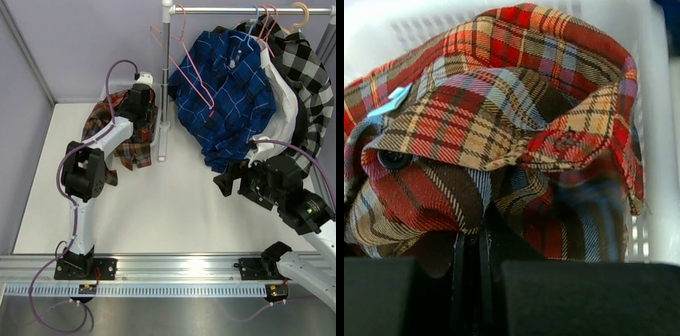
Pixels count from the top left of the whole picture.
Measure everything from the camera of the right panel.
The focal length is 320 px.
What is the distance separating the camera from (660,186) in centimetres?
18.9

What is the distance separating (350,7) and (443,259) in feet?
0.953

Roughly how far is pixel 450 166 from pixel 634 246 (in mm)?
156

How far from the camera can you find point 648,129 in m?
0.202

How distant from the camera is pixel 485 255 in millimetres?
83

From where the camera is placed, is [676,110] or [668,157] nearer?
[668,157]

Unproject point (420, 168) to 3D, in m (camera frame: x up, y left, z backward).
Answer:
(0.000, 0.027, -0.095)

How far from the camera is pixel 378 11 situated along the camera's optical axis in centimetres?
26.4

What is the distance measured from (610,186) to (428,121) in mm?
71

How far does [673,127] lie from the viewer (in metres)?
0.196

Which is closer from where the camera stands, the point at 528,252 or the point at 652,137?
the point at 528,252

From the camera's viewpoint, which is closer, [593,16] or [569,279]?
[569,279]

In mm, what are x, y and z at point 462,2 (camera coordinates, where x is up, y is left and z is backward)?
(132, 40, -252)

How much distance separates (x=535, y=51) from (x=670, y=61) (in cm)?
23.3

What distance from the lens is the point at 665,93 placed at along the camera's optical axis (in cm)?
20.1

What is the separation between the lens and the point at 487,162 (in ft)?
0.313

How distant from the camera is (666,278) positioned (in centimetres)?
3.5

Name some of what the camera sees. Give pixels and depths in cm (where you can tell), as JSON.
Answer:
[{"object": "basket", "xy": [649, 69], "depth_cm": 21.0}, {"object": "plaid shirt", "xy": [495, 118]}]
